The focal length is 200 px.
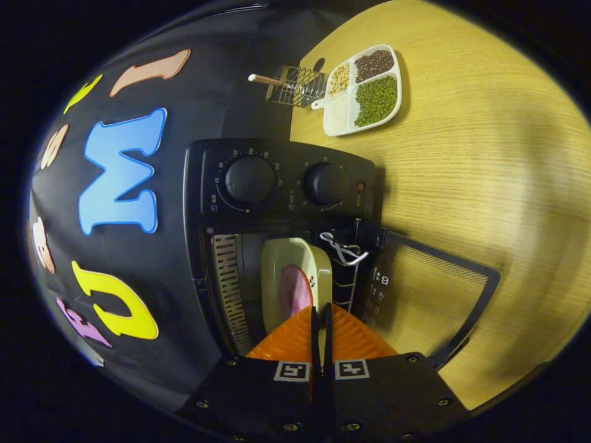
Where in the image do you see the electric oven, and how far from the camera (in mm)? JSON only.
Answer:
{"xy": [282, 184], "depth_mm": 146}

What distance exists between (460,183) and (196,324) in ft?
2.112

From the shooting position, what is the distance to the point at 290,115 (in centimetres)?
43.6

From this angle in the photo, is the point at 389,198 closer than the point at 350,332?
No

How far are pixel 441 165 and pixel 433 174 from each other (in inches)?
0.47

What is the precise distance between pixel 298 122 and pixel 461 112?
36.1 cm

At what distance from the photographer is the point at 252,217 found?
0.143 meters

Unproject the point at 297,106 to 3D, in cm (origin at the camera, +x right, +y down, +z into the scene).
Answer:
(-0.3, -24.9, 31.9)

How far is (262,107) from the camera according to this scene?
41.0 centimetres

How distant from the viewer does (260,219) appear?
14.6 centimetres

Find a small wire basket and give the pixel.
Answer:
[295,86]

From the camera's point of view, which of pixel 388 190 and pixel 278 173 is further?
pixel 388 190

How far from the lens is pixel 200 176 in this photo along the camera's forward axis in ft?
0.397

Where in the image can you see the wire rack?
[356,278]

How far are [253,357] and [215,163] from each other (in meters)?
0.133

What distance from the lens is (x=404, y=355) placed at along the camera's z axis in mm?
55

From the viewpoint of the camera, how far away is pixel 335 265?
16.6cm

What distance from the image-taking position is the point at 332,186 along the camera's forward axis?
15.1cm

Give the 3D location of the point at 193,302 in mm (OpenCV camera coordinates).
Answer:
(-277, 238, 433)

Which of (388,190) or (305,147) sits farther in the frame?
(388,190)
